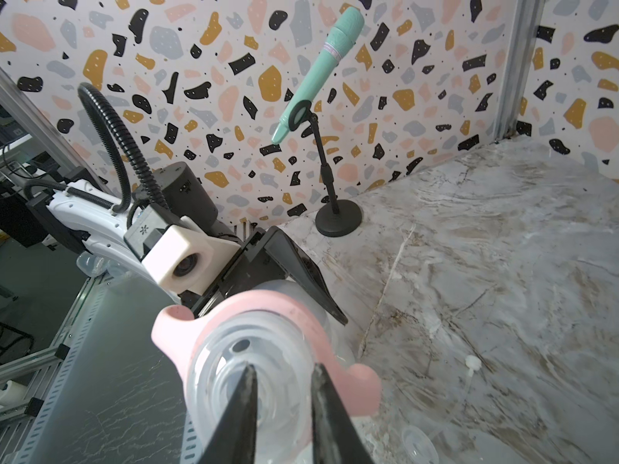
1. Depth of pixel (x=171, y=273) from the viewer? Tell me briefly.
The z-distance from the camera to pixel (x=171, y=273) is 14.4 cm.
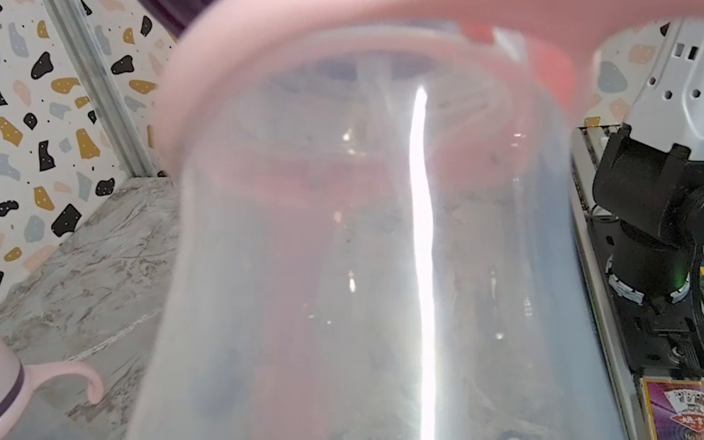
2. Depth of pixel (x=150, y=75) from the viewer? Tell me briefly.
The z-distance from the camera to pixel (x=150, y=75) is 80.7 cm.
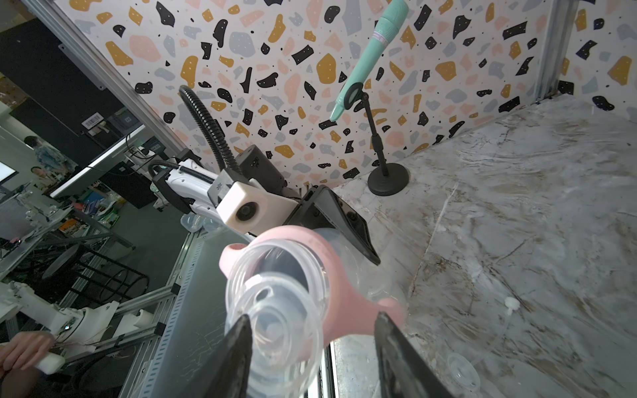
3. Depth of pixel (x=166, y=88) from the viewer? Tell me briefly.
The z-distance from the camera to pixel (x=166, y=88) is 58.9 cm.
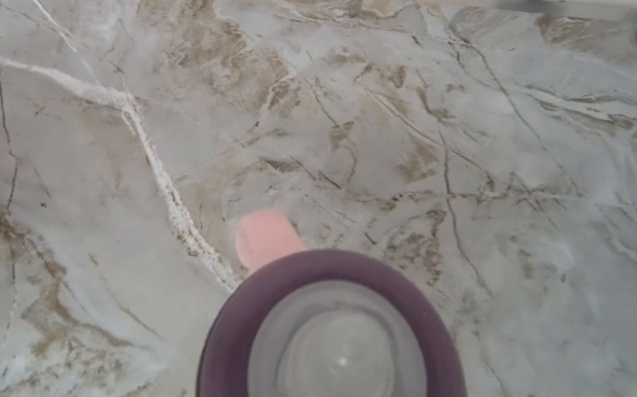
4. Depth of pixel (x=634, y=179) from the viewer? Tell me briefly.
The z-distance from the camera to pixel (x=634, y=179) is 32.6 cm.
